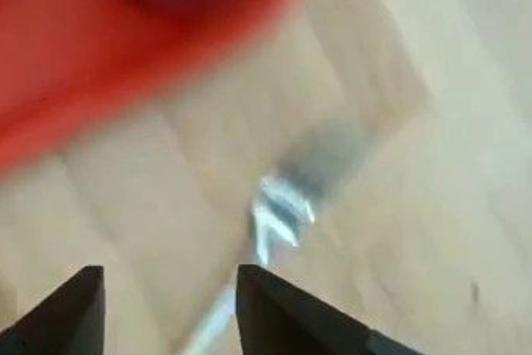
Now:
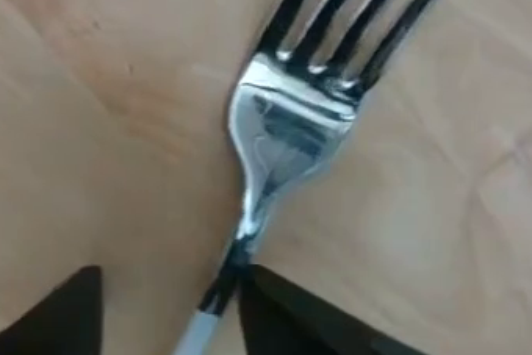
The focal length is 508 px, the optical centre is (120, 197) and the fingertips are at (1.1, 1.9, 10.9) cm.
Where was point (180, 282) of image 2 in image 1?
[211, 285]
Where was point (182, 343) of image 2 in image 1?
[197, 331]
